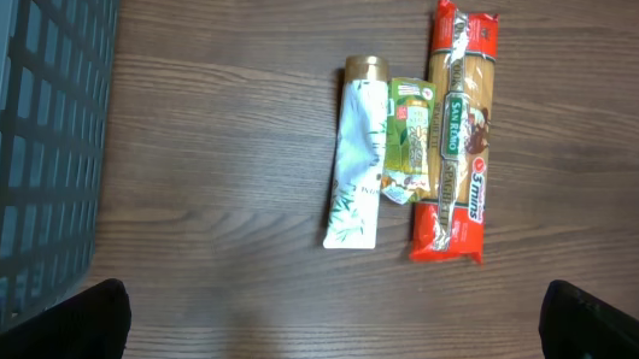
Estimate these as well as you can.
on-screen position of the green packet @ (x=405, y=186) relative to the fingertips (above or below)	above
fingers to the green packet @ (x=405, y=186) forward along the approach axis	30.3 centimeters
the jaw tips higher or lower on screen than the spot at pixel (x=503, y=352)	higher
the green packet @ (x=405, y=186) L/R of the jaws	right
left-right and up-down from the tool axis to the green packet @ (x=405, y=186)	8.4 centimeters to the right, 13.8 centimeters down
